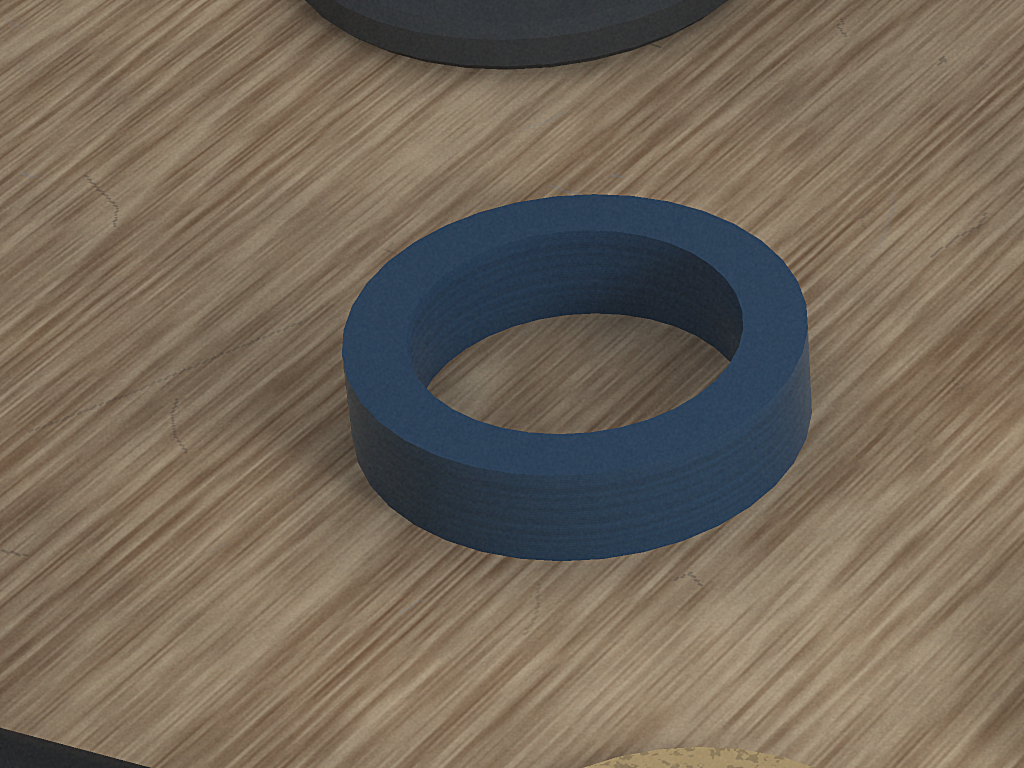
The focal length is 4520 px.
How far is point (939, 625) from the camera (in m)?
0.962
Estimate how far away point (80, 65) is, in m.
1.162
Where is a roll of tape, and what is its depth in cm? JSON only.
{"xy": [596, 471], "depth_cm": 97.4}
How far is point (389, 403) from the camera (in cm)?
99.9
